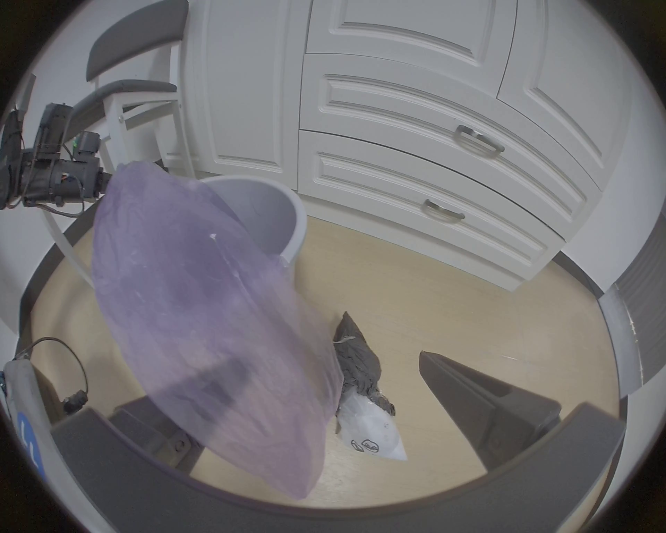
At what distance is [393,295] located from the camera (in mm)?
415

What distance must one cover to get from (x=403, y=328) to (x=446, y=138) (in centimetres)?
41.2

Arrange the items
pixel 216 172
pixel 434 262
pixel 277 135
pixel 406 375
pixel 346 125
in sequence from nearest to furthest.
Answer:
pixel 406 375 < pixel 346 125 < pixel 277 135 < pixel 434 262 < pixel 216 172

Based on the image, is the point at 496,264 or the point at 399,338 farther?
the point at 496,264

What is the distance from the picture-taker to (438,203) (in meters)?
0.39

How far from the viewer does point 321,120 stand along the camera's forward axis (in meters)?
0.34

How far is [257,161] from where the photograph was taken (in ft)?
1.58

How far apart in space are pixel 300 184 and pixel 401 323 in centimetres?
45.4

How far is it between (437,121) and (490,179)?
17.3 centimetres

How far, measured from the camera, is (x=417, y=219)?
0.44m

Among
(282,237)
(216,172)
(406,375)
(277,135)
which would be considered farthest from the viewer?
(216,172)

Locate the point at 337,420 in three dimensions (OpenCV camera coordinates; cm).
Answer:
(0.8, 24.8, 23.7)

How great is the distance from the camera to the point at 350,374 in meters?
0.20

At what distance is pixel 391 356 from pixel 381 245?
318mm

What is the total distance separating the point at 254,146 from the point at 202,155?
0.27m

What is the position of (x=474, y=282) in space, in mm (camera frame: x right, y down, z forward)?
(446, 50, 477)

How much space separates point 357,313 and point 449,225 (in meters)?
0.33

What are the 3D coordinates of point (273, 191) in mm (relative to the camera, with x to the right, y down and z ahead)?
(-78, -98, 219)

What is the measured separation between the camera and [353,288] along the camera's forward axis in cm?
41.5

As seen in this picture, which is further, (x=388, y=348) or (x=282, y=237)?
(x=388, y=348)

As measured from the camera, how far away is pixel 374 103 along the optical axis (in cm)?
28.4

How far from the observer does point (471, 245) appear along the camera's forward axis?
0.42 meters

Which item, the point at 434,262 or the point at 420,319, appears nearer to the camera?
the point at 420,319
